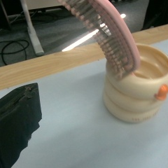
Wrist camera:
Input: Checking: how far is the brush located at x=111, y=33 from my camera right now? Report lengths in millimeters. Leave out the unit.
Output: 144
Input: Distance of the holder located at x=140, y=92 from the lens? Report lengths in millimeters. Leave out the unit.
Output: 187
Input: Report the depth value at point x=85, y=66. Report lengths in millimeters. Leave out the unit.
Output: 349
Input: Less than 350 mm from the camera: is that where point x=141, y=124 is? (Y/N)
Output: Y.
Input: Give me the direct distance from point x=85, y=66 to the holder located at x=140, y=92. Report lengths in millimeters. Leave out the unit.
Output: 183
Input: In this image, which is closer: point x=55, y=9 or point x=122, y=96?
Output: point x=122, y=96
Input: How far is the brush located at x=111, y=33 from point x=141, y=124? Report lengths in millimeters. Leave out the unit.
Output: 171
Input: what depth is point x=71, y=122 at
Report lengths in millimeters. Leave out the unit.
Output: 255
